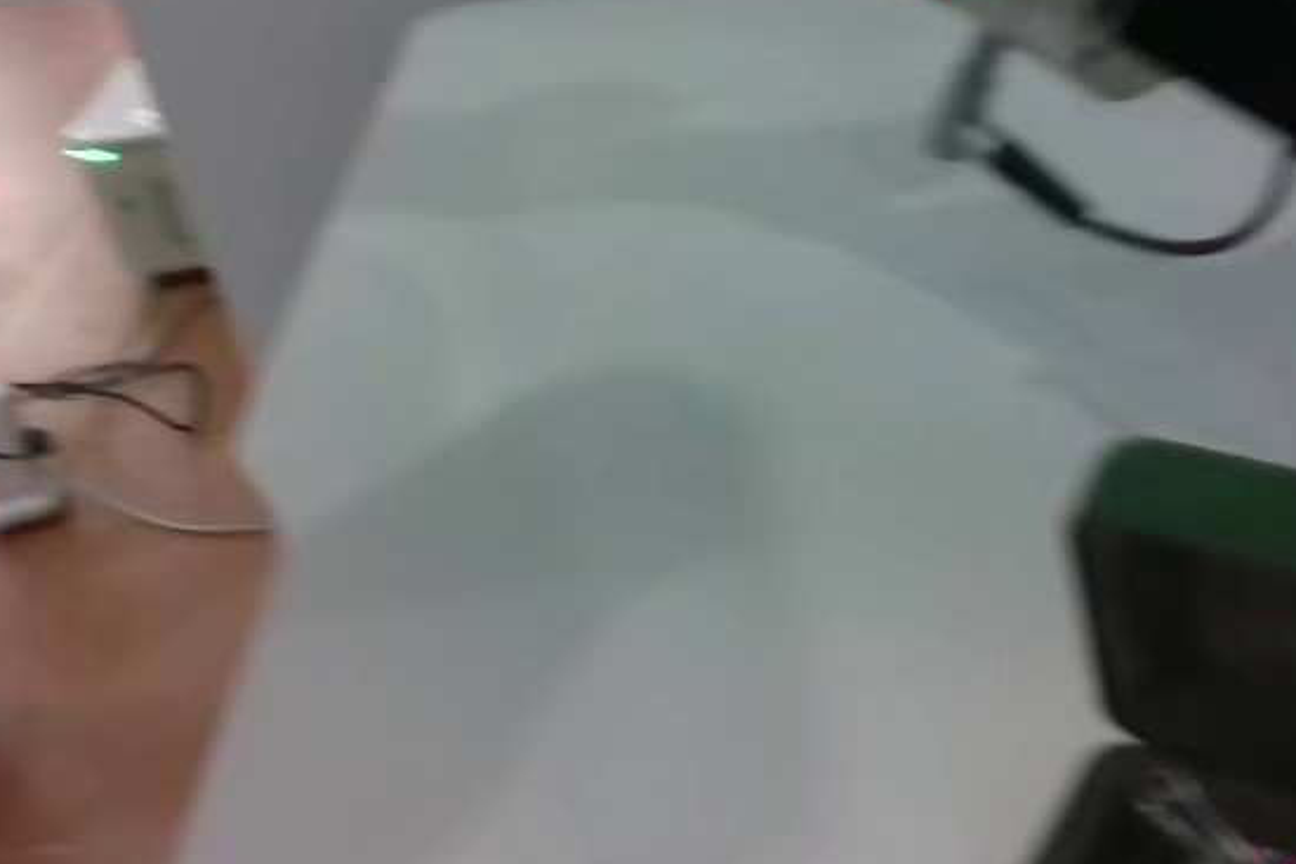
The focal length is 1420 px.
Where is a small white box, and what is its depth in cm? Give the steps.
Pixel: (118, 140)
Edges: (96, 91), (167, 275)
Apparent span = sqrt((167 - 96)**2 + (275 - 91)**2) = 197 px
Physical span ~ 29.8 cm
Depth = focal length * physical span / apparent span = 1420 * 29.8 / 197 = 214.8 cm
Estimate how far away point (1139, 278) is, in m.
0.423
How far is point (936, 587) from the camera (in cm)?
31.7
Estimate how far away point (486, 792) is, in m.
0.279
